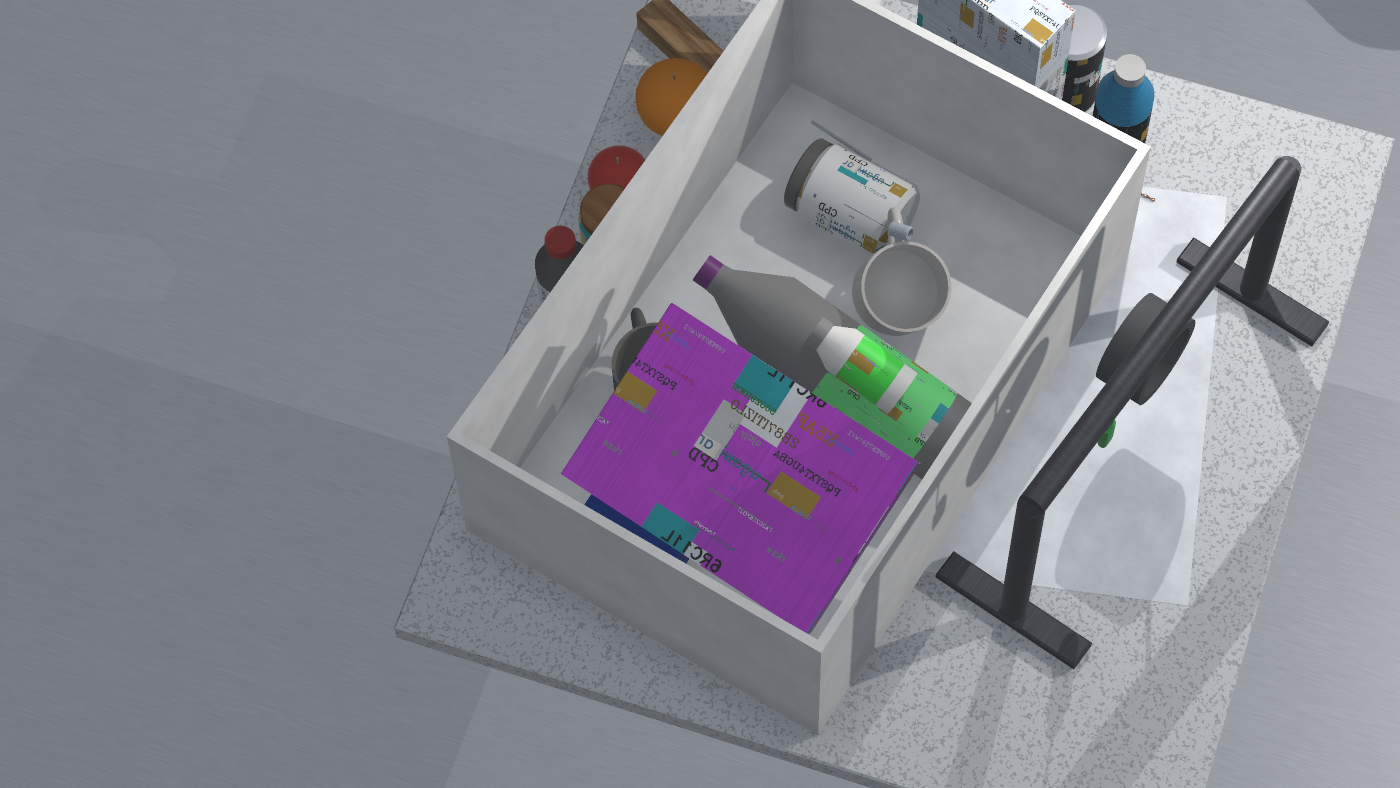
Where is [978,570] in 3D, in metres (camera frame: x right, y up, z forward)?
(0.267, -0.169, 3.271)

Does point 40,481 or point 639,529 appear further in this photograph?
point 40,481

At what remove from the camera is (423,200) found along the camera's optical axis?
4179 mm

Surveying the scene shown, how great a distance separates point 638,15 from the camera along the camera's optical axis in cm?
351.9

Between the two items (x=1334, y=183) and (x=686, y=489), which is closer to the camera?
(x=686, y=489)

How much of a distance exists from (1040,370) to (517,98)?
3.742ft

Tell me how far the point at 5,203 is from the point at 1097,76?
1462 millimetres

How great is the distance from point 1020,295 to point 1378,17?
1074 millimetres

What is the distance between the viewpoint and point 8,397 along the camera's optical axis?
13.376ft

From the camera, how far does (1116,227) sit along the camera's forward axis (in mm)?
3281

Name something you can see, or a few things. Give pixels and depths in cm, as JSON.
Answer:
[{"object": "bottle", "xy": [861, 364], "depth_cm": 319.4}]

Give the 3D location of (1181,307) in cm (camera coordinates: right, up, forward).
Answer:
(43.7, 7.8, 309.3)

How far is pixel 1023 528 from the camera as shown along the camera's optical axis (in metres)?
3.05

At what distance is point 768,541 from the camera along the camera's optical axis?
124.90 inches

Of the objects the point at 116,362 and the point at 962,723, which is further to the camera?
the point at 116,362

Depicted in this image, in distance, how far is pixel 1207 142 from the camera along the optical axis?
3.48m

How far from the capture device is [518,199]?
4177 millimetres

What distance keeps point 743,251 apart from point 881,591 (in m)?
0.46
